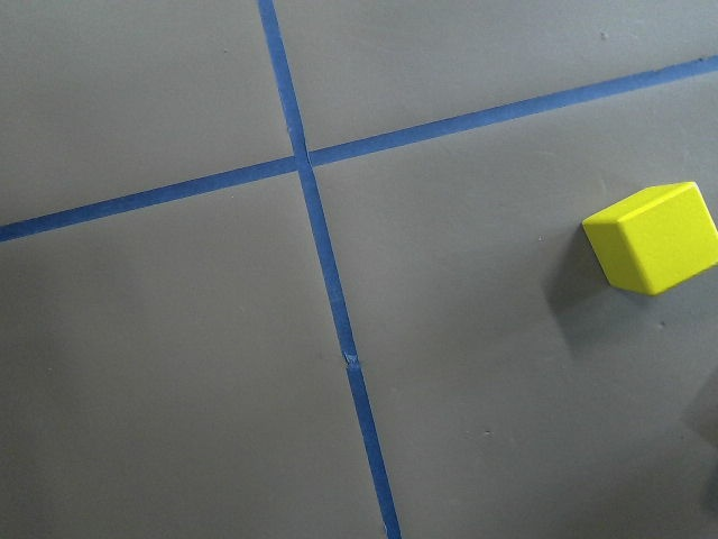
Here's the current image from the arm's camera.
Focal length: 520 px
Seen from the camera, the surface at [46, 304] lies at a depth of 0.339 meters.
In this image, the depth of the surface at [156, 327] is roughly 0.341 meters.
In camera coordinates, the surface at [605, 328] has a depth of 0.346 meters.
